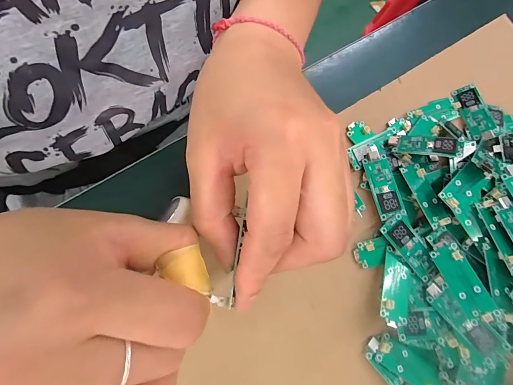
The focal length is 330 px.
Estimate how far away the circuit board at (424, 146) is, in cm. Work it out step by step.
Edge pixels: (396, 142), (462, 148)
True span ~ 5.0 cm
Span in the image = sqrt((462 - 396)**2 + (148 - 142)**2) = 66 px
Distance = focal length * true span / span in the image = 330 * 5.0 / 66 = 25.0 cm
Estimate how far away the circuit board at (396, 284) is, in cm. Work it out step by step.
Edge pixels: (395, 254), (391, 327)
True span ~ 5.0 cm
Span in the image = sqrt((395 - 391)**2 + (327 - 254)**2) = 73 px
Distance = focal length * true span / span in the image = 330 * 5.0 / 73 = 22.6 cm
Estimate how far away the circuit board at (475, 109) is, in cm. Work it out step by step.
Edge pixels: (459, 88), (481, 137)
True span ~ 4.5 cm
Span in the image = sqrt((481 - 459)**2 + (137 - 88)**2) = 54 px
Distance = focal length * true span / span in the image = 330 * 4.5 / 54 = 27.5 cm
